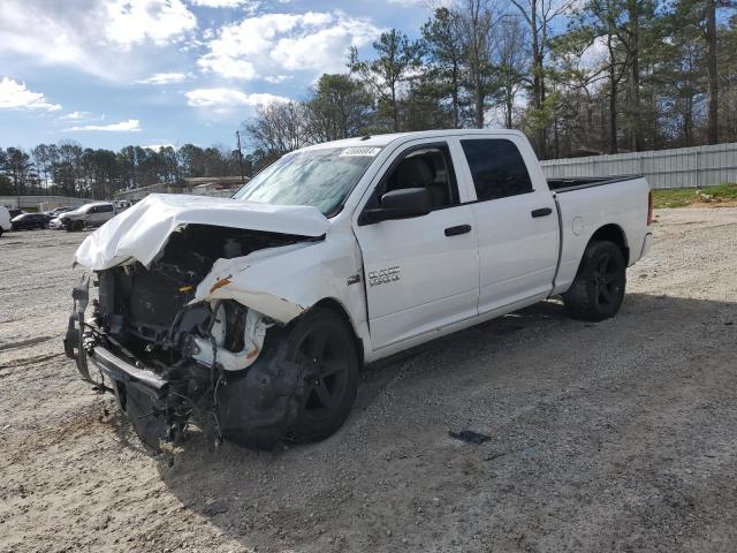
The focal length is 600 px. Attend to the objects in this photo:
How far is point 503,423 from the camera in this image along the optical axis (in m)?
3.98

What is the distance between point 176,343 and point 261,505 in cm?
105

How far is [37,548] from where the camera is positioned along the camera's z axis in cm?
298

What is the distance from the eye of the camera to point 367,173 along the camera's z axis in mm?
4301

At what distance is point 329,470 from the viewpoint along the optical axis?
3.52 m

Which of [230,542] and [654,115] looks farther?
[654,115]

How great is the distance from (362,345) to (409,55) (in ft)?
160

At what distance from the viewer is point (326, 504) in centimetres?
319

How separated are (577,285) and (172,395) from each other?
4.35 m

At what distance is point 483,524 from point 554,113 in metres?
39.9

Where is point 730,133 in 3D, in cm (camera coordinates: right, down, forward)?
(2586, -1024, 4284)

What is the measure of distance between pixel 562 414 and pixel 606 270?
108 inches

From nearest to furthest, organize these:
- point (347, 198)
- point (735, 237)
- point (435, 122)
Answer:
point (347, 198) → point (735, 237) → point (435, 122)

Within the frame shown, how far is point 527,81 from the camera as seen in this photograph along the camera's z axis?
44562mm

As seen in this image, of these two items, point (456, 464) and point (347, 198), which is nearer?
point (456, 464)

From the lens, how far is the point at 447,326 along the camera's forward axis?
15.4ft

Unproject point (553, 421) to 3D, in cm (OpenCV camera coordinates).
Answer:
(122, 95, 396)

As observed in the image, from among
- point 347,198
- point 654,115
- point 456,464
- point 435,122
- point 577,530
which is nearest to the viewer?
point 577,530

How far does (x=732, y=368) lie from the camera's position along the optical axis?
4668mm

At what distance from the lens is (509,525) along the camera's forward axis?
2869 millimetres

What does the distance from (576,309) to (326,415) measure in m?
3.45

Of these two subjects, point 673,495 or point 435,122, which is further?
point 435,122

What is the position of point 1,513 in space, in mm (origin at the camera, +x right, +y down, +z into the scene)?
(-2031, 1310, 3322)
